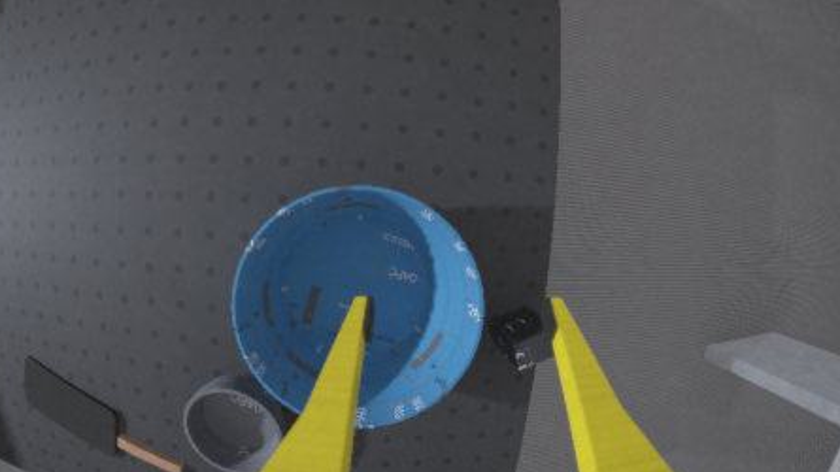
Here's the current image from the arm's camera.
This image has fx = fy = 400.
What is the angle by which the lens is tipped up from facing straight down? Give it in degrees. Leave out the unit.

11

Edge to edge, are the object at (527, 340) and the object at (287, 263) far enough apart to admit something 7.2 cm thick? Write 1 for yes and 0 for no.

0

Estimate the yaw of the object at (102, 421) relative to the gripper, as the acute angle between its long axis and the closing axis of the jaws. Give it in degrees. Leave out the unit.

22

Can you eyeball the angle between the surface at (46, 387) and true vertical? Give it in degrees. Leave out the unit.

90

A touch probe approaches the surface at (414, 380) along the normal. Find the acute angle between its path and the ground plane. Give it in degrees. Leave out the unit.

17

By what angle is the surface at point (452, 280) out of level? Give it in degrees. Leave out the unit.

72

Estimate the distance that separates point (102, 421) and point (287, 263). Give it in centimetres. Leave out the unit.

31.8

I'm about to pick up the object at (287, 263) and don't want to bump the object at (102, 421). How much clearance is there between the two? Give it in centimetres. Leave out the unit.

24.8

